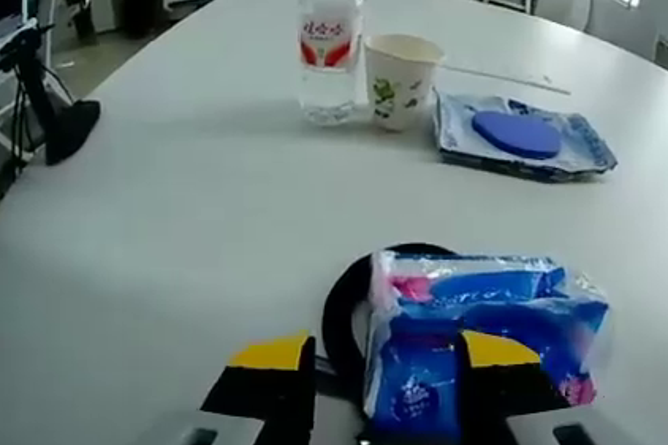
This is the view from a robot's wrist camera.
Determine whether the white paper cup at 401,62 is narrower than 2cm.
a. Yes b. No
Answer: b. No
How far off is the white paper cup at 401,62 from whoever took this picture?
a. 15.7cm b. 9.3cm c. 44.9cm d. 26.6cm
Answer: d. 26.6cm
